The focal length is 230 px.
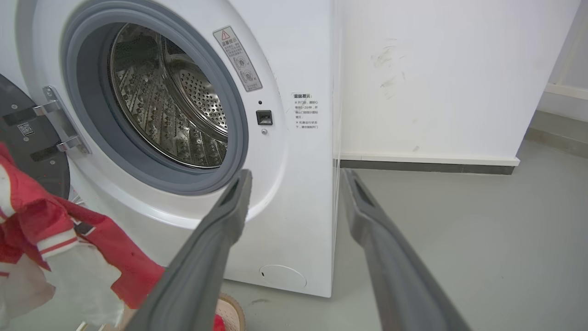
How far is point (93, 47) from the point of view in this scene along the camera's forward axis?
1.179ft

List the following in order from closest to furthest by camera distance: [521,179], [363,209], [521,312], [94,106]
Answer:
[363,209], [94,106], [521,312], [521,179]

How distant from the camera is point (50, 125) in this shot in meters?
0.401

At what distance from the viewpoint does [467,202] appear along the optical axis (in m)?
0.764

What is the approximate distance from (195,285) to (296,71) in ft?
0.818

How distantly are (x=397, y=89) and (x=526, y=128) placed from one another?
18.60 inches

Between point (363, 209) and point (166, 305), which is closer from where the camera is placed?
point (166, 305)

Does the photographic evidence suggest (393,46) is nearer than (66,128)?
No

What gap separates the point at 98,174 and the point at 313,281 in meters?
0.536

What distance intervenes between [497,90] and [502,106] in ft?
0.209

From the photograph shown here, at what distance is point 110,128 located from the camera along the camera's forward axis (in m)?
0.451

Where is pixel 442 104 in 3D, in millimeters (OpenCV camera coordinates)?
(526, -203, 779)

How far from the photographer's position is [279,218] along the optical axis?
41.0 centimetres

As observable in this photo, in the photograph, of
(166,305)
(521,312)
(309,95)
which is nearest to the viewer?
(166,305)

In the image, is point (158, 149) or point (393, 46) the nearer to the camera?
point (158, 149)

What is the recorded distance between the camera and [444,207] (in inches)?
29.88

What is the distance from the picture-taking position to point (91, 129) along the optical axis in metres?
0.420

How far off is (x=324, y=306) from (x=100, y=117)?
64.1cm

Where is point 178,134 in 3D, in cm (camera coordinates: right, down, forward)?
(-35.4, -8.5, 70.1)

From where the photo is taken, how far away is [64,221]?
0.187 m

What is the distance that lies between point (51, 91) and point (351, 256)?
2.537ft

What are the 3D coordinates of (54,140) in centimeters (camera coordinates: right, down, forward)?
(-44.8, -4.1, 40.6)

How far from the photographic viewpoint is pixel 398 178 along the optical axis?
91.9cm
